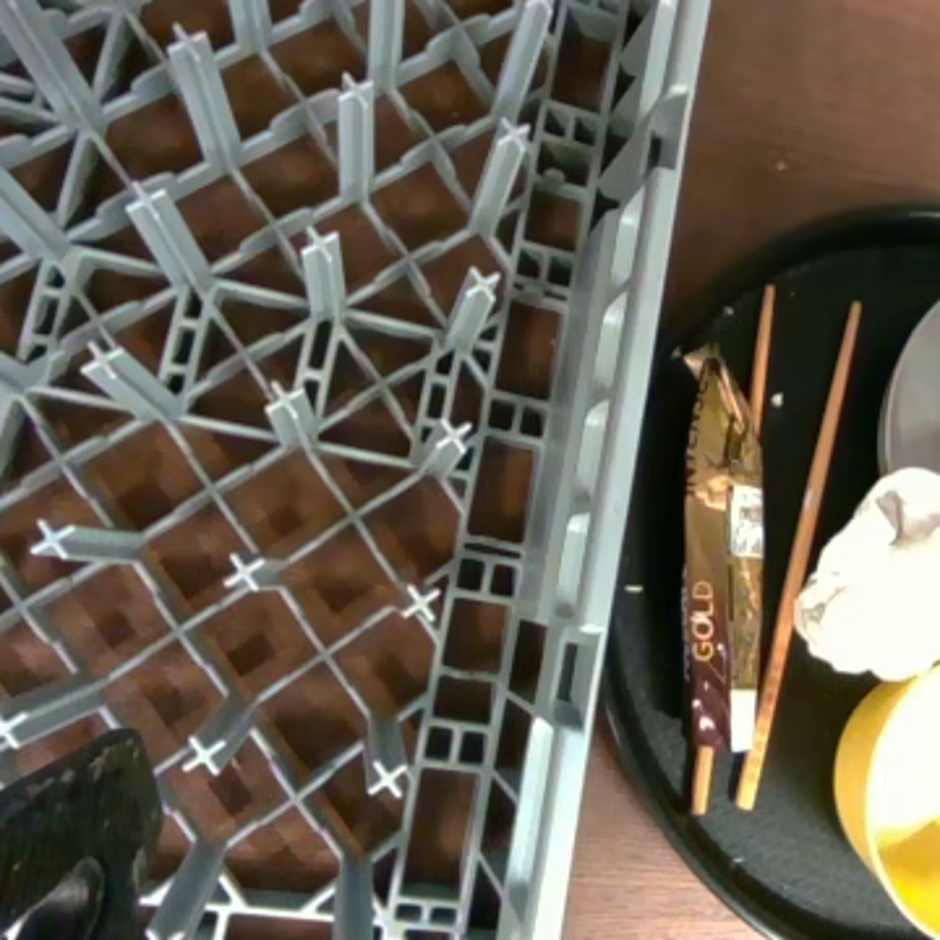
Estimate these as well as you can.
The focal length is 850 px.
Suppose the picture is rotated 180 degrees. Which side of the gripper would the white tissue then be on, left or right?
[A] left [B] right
A
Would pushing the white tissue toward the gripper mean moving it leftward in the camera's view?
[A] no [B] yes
B
